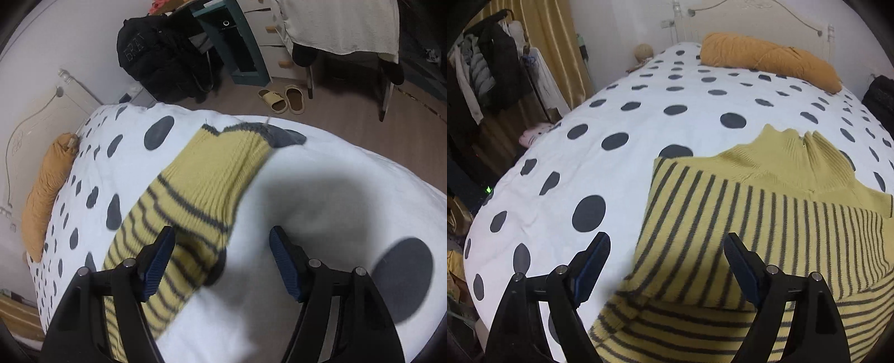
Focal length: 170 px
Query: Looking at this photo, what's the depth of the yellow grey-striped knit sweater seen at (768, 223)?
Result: Roughly 15.3cm
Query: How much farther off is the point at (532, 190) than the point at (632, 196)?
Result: Roughly 3.7cm
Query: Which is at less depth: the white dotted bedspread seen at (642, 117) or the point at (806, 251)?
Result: The point at (806, 251)
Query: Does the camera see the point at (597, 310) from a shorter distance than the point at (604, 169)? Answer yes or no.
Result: Yes
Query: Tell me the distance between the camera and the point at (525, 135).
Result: Roughly 96.5cm
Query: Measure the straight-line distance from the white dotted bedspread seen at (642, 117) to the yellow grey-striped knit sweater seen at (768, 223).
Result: Roughly 30.6cm
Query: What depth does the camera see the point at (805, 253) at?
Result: Roughly 12.2cm
